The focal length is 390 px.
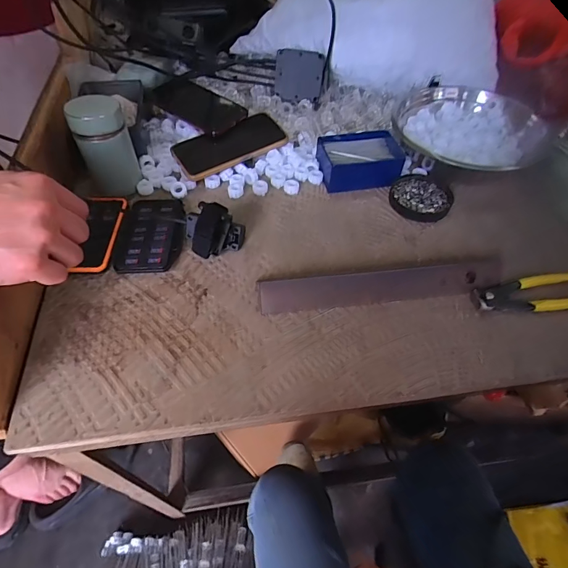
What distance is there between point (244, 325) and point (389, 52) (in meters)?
0.523

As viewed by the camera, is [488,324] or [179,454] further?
[179,454]

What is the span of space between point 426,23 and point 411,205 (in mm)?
295

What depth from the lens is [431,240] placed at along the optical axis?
1.682 ft

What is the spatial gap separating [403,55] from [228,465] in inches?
39.96

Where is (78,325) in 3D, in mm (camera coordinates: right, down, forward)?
(-221, 45, 416)

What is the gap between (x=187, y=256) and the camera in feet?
1.581

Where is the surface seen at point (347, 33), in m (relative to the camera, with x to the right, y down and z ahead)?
(0.105, -0.414, 0.640)

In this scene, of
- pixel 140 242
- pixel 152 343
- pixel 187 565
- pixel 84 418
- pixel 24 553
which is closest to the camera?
pixel 84 418

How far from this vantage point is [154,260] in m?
0.465

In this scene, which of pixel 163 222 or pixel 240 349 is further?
pixel 163 222

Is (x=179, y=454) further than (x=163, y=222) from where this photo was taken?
Yes

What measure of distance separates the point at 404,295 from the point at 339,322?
0.084 meters

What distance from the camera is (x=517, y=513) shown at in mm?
1014

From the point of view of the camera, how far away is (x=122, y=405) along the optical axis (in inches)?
14.34

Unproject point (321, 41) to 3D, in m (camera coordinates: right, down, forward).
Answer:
(0.065, -0.420, 0.670)

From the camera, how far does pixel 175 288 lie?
1.474ft

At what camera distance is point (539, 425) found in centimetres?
108.6

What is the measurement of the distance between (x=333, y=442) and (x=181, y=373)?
84.5cm

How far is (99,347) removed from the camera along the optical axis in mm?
401

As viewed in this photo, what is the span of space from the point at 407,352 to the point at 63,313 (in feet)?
1.233

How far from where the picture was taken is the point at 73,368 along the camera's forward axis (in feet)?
1.270

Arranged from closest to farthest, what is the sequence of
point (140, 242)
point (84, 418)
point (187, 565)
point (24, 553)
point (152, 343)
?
point (84, 418) < point (152, 343) < point (140, 242) < point (187, 565) < point (24, 553)
